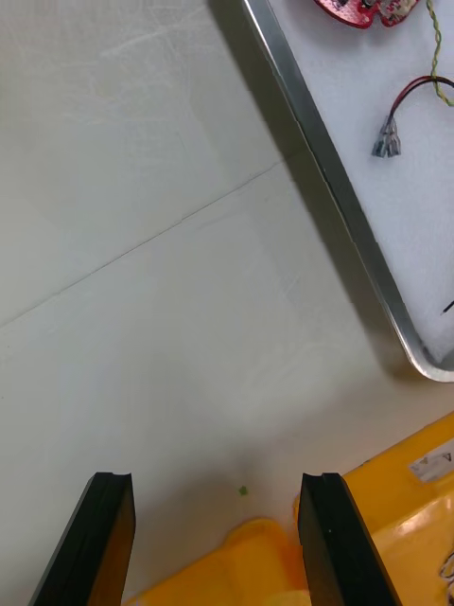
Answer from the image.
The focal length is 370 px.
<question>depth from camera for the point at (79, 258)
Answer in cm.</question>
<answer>22.0 cm</answer>
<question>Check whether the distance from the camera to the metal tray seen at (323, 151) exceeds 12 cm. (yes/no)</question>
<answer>yes</answer>
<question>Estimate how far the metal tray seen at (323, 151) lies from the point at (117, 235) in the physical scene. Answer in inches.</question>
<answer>5.0 in</answer>
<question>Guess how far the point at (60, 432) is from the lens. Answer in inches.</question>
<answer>9.5 in</answer>
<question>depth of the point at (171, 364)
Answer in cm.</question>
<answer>24.2 cm</answer>
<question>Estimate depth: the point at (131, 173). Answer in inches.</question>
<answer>8.5 in</answer>
